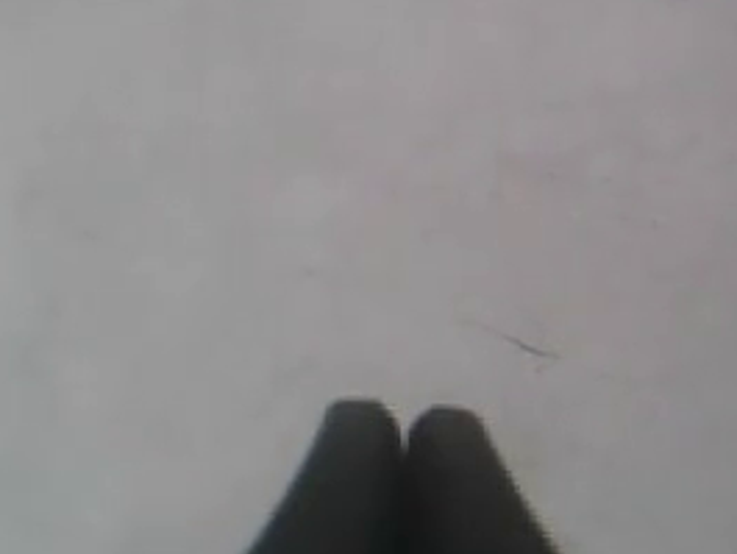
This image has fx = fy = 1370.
Q1. I'd like the distance from the camera to pixel (15,374). [cm]
A1. 20.3 centimetres

Q2. quick q: pixel (301,48) under 9 centimetres from the cam?
A2. Nope

Q3. What's the z-distance of pixel (577,327) from the camera in cm?
A3. 18.9 centimetres

Q4. Would you say pixel (446,207) lies more than 40 centimetres from where the camera is?
A4. Nope

Q5. What distance is pixel (98,6) from the camera at in cm?
A5. 20.2 centimetres

Q6. Give an estimate of the distance between pixel (301,48) and pixel (212,109). [cm]
A6. 1.6 centimetres

